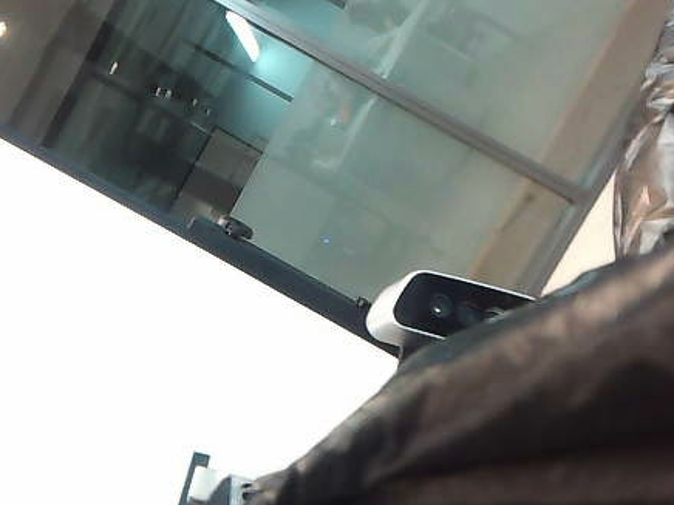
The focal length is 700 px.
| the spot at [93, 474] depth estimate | 0.93 m |
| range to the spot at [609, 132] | 2.58 m |
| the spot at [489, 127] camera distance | 2.56 m |
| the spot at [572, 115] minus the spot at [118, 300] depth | 1.66 m |
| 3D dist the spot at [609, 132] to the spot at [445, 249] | 0.72 m |
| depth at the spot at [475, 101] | 2.55 m |
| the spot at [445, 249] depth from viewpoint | 2.64 m |
